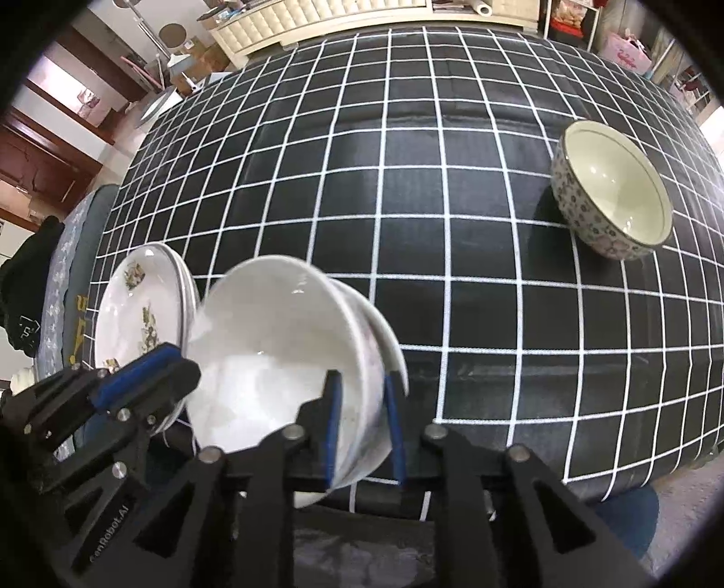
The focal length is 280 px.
Between the surface at 164,388 and the surface at 441,137, how much farther out is the latter?
[A] 92 millimeters
[B] 47 millimeters
[C] 66 millimeters
Answer: A
Would the surface at 549,152 be farther from the viewpoint than the surface at 193,202?
[A] No
[B] Yes
Answer: A
From the camera, how far is the surface at 237,403?
[A] 1151 millimeters
[B] 579 millimeters
[C] 147 millimeters
[D] 291 millimeters
Answer: C
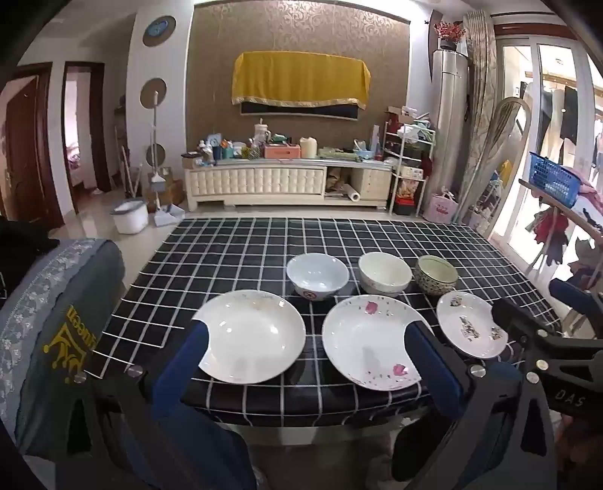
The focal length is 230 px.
Between the surface at 455,374 and the surface at 202,121, how much farther out is the latter?
[A] 758 millimeters
[B] 362 millimeters
[C] 1586 millimeters
[D] 173 millimeters
Answer: C
Would the surface at 186,377 be farther from the viewpoint than the surface at 391,142?
[A] Yes
[B] No
Answer: B
From the camera, how far is the surface at 117,299?
[A] 555 millimeters
[B] 275 millimeters
Answer: A
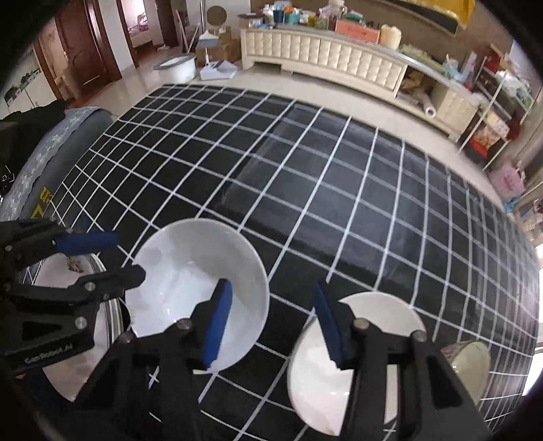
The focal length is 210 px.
Between the surface at 96,271 and the surface at 146,226, how much farther out is the latter?
[A] 19 millimeters
[B] 125 millimeters
[C] 36 millimeters
[D] 67 millimeters
Answer: D
Would the surface at 173,161 be farther from the viewpoint than the surface at 427,101?
[A] Yes
[B] No
Answer: B
From the camera, how far is the surface at 200,62?
[A] 1116 millimeters
[B] 1698 millimeters
Answer: A
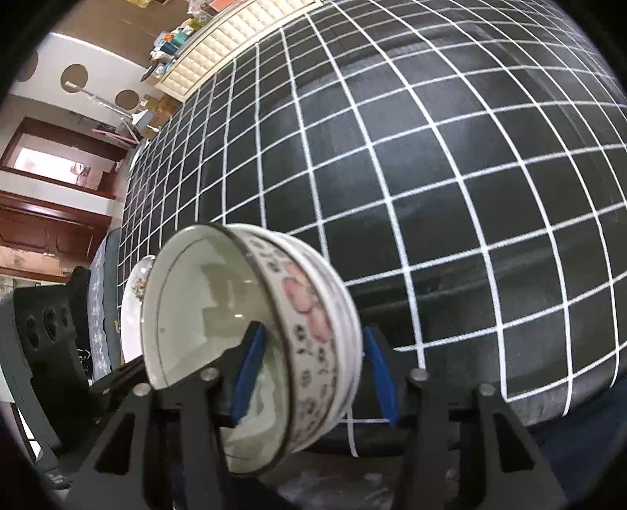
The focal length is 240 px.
Would the surface at 465,252 be farther from the viewpoint than the surface at 396,119?
[A] No
[B] Yes
Answer: A
From the camera, how far is the surface at 444,149?
[A] 85 millimeters
[B] 127 millimeters
[C] 190 millimeters
Answer: B
